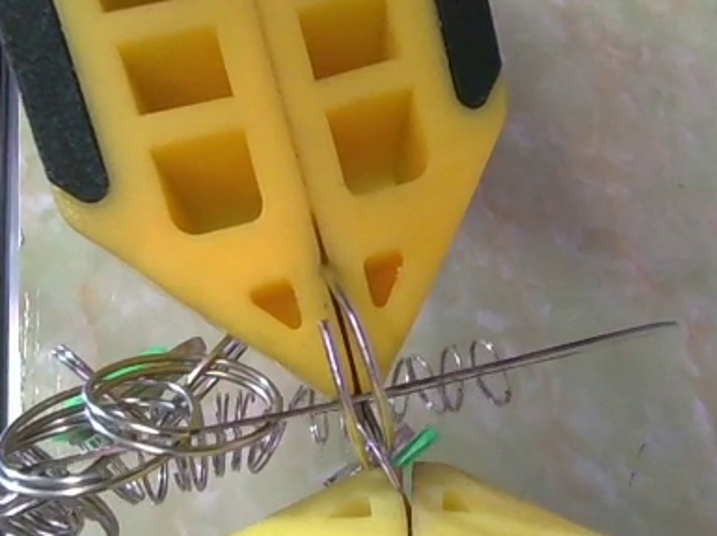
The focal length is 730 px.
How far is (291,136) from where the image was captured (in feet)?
0.26

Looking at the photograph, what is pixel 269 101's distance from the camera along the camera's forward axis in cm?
7.8

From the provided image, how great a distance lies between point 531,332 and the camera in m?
0.30

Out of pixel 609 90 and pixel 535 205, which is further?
pixel 609 90

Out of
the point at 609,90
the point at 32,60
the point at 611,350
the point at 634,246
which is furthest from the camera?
the point at 609,90

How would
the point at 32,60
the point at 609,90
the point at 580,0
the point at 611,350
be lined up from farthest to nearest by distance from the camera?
1. the point at 580,0
2. the point at 609,90
3. the point at 611,350
4. the point at 32,60

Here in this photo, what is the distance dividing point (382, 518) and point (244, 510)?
0.20m

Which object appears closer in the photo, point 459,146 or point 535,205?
point 459,146

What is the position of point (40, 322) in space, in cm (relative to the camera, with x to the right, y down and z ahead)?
(-12.1, 2.0, 28.3)

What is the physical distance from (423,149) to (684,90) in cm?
33.0

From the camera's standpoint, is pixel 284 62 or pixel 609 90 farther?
pixel 609 90

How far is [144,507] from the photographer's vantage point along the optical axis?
0.852 feet

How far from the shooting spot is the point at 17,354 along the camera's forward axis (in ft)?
0.91

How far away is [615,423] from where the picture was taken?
0.29 meters

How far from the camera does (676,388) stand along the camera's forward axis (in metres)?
0.29

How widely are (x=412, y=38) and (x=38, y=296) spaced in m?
0.25

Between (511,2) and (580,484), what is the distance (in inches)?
9.62

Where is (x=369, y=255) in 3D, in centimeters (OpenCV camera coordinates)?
(0.1, -0.1, 8.3)

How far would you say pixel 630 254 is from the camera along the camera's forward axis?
318mm

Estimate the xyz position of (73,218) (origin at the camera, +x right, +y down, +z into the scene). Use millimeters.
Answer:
(-30, -5, 78)

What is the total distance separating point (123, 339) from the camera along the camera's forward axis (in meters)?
0.28

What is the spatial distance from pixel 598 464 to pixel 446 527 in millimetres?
226

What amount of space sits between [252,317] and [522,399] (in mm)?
224
